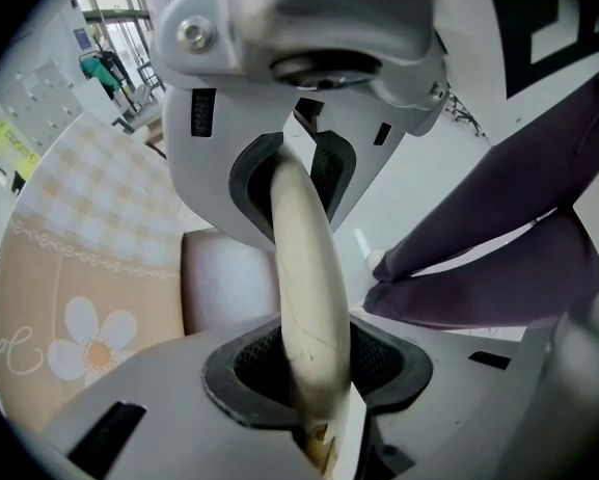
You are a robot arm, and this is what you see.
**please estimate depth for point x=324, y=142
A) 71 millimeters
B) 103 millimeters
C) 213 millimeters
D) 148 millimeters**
A

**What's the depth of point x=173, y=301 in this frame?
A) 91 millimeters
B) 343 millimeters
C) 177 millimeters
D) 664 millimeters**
B

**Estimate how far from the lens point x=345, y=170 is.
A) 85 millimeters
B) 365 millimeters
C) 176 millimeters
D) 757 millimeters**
A

